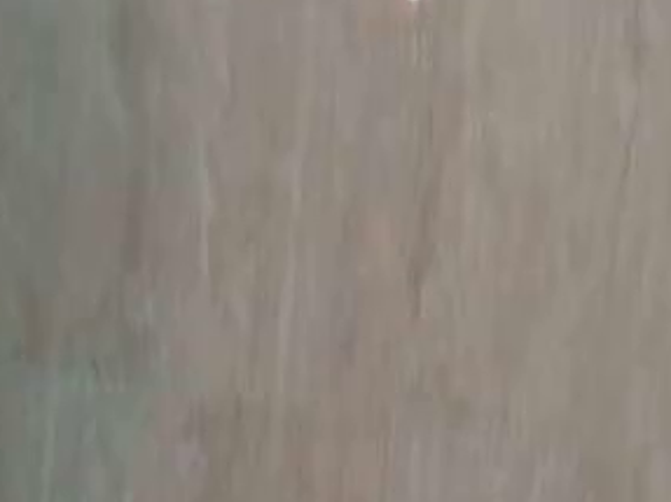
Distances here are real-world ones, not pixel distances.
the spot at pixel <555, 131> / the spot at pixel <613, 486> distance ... 6 in
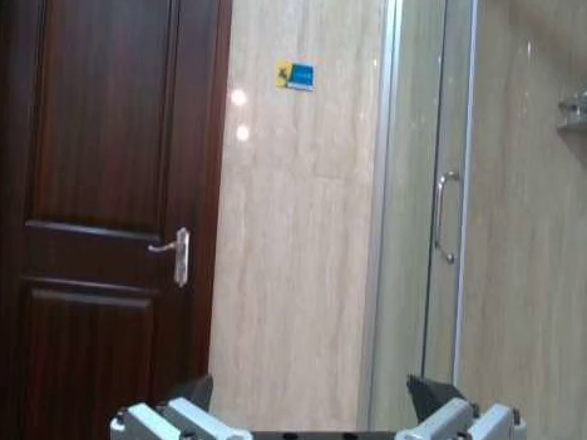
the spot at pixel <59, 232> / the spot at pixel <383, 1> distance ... 48 in
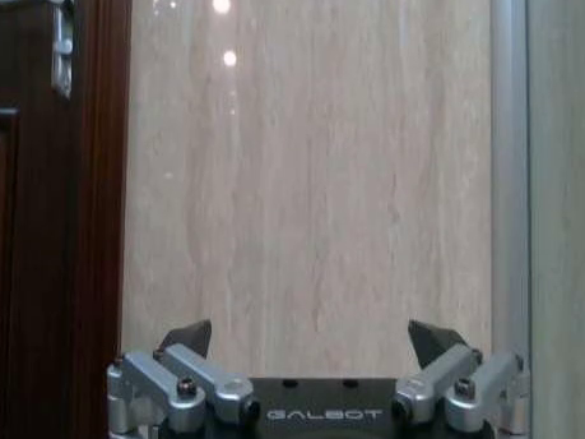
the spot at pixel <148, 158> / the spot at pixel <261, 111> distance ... 6 in
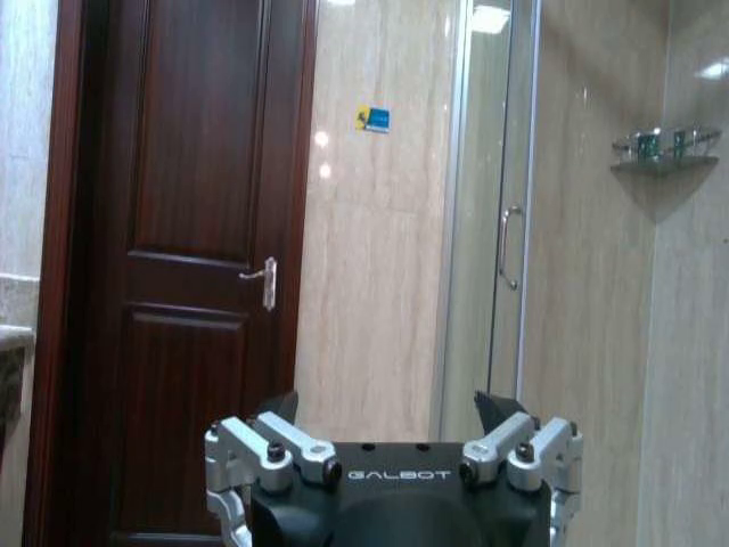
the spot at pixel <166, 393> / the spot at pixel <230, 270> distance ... 16 in
